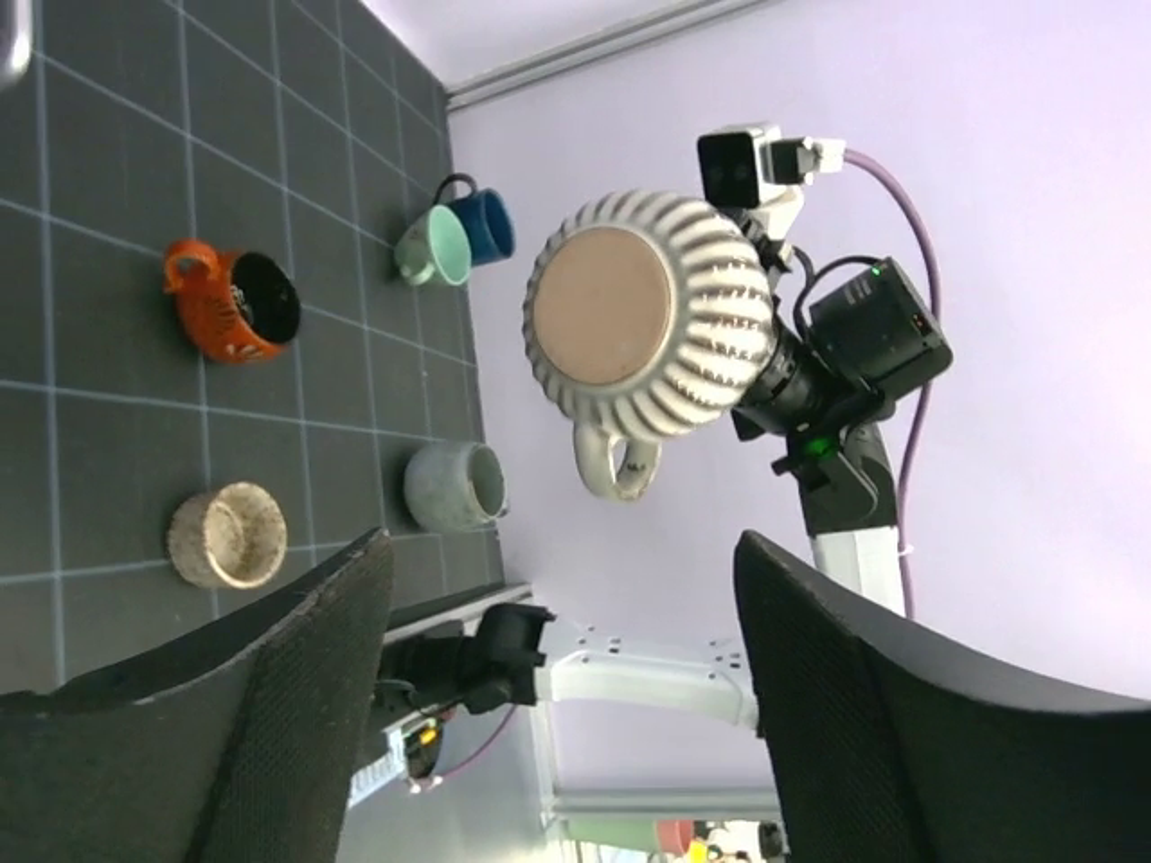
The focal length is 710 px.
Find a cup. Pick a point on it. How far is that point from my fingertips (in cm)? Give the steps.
Where the fingertips would meet: pixel (561, 522), depth: about 14.9 cm
Cup: pixel (238, 304), depth: about 52.9 cm
Forward = object depth - fingertip depth = 52.9 - 14.9 = 38.0 cm
Right of the fingertips: about -25.2 cm
Down from the fingertips: about -11.7 cm
Total distance = sqrt(forward^2 + right^2 + down^2) = sqrt(38.0^2 + (-25.2)^2 + (-11.7)^2) = 47.1 cm
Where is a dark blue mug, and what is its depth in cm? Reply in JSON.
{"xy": [481, 207], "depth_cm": 84.9}
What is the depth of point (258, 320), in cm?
53.1
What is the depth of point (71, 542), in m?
0.407
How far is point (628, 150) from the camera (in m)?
0.957
